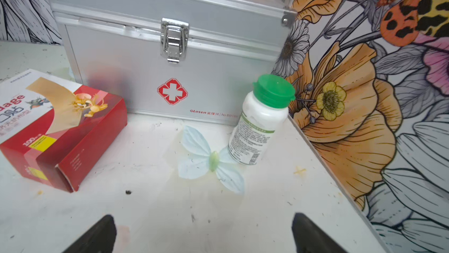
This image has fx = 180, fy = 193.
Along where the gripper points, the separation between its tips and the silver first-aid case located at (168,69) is 16.1 centimetres.
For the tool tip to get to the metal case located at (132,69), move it 9.0 centimetres to the left, 4.1 centimetres up and 16.0 centimetres forward.
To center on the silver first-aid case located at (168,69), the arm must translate left.
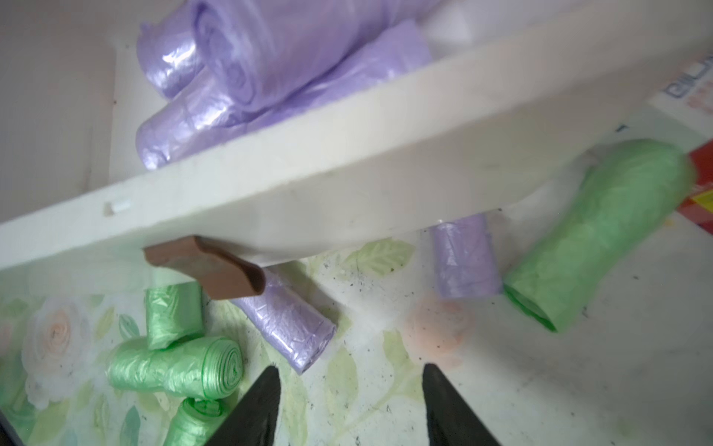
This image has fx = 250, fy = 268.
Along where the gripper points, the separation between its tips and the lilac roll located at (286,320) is 6.3 centimetres.
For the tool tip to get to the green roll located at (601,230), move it 13.1 centimetres to the right, 3.0 centimetres up and 5.6 centimetres forward.
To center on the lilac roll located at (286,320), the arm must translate left.
